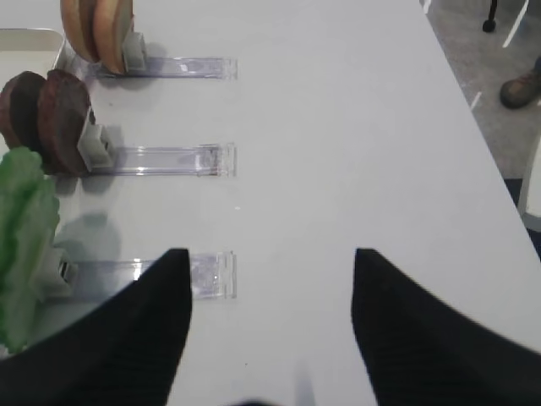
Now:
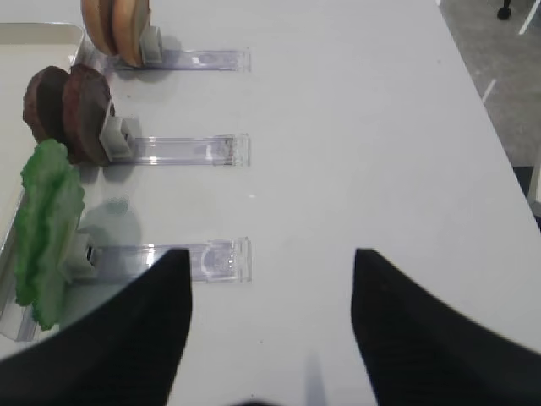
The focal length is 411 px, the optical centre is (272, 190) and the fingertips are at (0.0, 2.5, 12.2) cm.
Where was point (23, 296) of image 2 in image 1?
out of view
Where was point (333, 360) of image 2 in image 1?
[325, 371]
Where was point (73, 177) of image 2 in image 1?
[48, 187]
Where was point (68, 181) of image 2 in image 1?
[41, 191]
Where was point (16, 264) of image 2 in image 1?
out of view
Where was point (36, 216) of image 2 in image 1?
[4, 228]
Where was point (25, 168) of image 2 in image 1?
out of view
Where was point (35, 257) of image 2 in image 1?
[1, 274]
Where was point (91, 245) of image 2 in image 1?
[66, 261]
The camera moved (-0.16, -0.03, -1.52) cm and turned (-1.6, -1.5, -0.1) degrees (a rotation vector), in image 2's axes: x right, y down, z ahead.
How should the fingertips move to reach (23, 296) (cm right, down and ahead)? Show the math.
In image 1: out of view, so can't triangulate
Depth ≈ 25.7 cm
Right of the camera ≈ -15.4 cm
Down from the camera ≈ 6.6 cm
Offset = (right, down, depth) - fingertips = (-15.4, 6.6, 25.7) - (0.0, 2.5, 12.2) = (-15.4, 4.1, 13.5) cm
If I closed now, would that point be between the fingertips? no
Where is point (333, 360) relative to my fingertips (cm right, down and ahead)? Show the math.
In image 1: (325, 371)
Lens distortion: small
With the camera's turn undone = (325, 371) rotated by (1.6, 1.5, 0.1) degrees = (335, 358)
Disparity in x = 335 - 333 = 2 px, too small to triangulate
Depth ≈ 31.7 cm
Right of the camera ≈ 4.6 cm
Down from the camera ≈ 13.0 cm
Offset = (right, down, depth) - fingertips = (4.6, 13.0, 31.7) - (0.0, 2.5, 12.2) = (4.6, 10.5, 19.5) cm
If I closed now, would that point be between the fingertips? no
